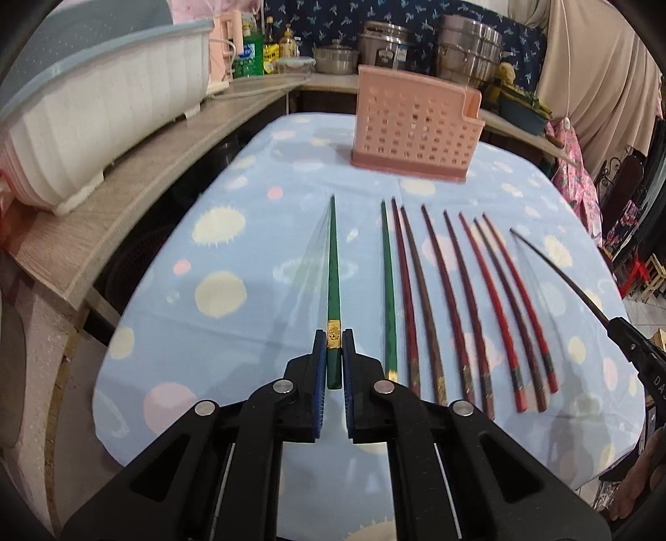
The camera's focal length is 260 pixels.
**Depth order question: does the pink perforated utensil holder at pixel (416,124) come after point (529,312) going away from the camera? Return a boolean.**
true

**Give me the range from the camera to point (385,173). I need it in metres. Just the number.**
0.339

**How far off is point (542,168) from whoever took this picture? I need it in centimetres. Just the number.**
75.1

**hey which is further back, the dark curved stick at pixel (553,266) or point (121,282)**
point (121,282)

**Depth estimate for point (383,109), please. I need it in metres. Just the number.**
0.276

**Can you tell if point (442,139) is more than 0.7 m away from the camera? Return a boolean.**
false

